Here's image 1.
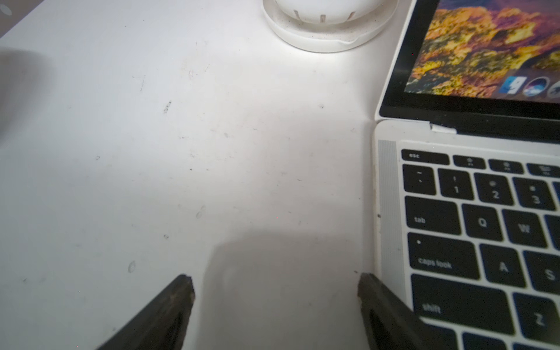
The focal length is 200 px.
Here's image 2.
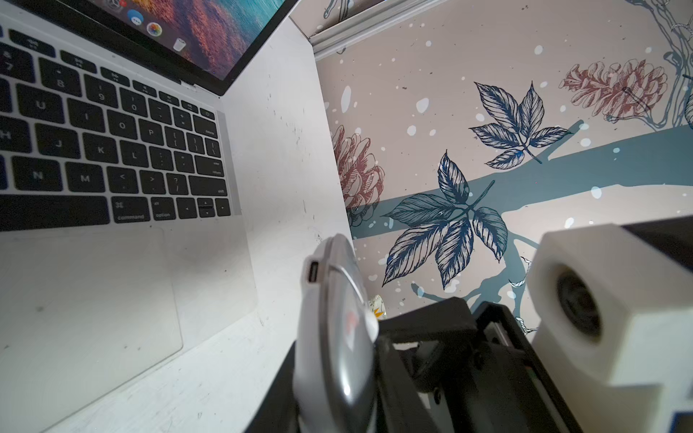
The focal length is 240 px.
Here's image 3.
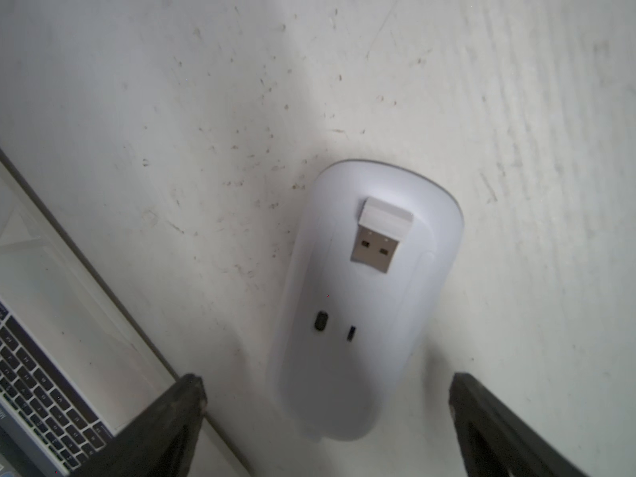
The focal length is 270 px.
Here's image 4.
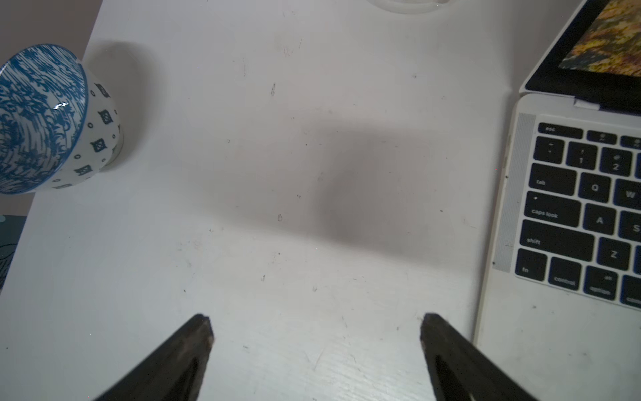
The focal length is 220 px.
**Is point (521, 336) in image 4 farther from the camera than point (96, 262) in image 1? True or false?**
True

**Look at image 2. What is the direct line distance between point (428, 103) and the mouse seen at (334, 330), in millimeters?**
652mm

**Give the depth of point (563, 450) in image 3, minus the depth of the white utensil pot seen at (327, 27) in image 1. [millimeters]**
-44mm

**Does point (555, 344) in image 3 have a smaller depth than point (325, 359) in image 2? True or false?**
False

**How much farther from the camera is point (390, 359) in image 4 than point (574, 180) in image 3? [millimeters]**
80mm

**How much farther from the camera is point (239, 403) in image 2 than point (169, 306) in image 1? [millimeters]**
148mm

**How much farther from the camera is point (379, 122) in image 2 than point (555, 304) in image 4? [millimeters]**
506mm

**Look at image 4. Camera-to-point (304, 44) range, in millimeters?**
208mm

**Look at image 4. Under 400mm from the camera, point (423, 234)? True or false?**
True

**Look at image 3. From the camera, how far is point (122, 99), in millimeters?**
122mm

